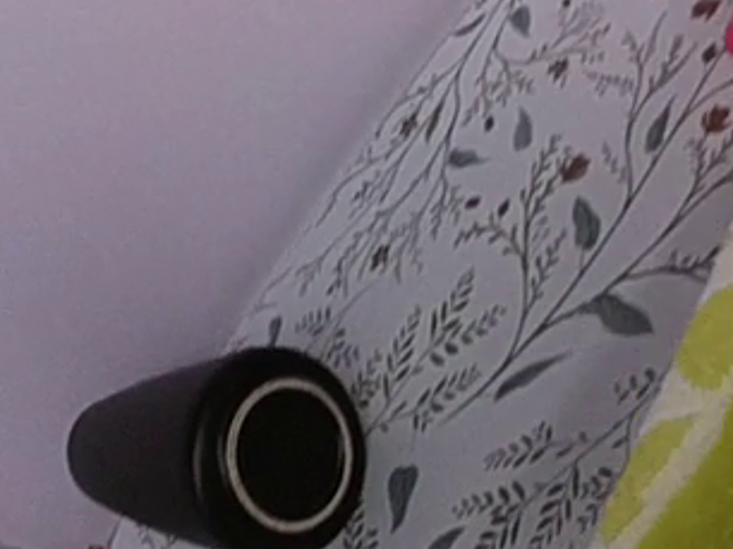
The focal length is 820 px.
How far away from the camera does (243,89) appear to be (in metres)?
0.501

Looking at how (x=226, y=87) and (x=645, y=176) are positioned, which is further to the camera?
(x=226, y=87)

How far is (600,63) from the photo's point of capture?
1.317 ft

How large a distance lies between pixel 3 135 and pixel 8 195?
36mm

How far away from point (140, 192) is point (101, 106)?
60 mm

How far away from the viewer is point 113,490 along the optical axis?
0.436 m

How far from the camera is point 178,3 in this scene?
46.2cm

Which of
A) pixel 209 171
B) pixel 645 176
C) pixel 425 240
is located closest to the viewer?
pixel 645 176

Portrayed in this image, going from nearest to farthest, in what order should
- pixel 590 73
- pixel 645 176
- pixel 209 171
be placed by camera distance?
1. pixel 645 176
2. pixel 590 73
3. pixel 209 171

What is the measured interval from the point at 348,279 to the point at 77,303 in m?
0.180

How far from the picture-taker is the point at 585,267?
347 mm

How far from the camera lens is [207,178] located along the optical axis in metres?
0.515

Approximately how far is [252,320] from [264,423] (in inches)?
7.27

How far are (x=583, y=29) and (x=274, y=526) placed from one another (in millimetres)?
301

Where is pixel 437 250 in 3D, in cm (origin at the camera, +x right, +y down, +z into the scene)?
(3.7, -1.2, 42.6)

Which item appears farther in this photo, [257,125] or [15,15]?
[257,125]

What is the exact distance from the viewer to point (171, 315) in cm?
54.0

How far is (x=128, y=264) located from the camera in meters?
0.513

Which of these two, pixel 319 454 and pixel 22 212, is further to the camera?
pixel 22 212

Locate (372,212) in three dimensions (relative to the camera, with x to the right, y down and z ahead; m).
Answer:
(0.003, -0.037, 0.486)

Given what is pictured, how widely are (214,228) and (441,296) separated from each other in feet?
0.619

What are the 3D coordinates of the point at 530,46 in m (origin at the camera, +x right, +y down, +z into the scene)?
(0.091, -0.131, 0.450)

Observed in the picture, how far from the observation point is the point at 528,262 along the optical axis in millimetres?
375
